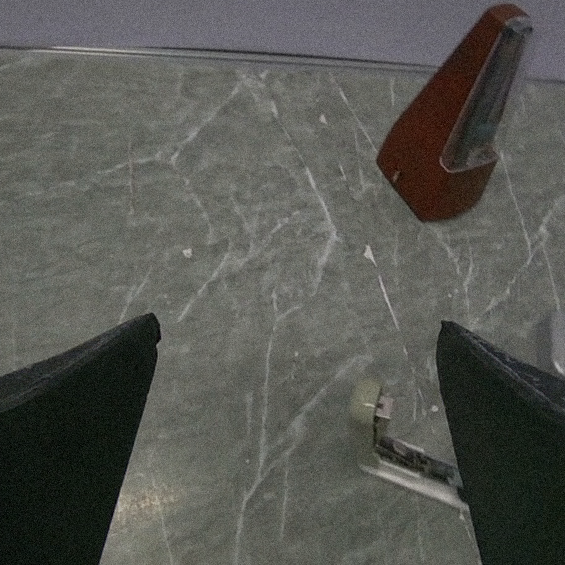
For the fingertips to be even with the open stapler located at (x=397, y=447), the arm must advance 5.4 cm.
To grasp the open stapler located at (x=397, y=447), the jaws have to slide right.
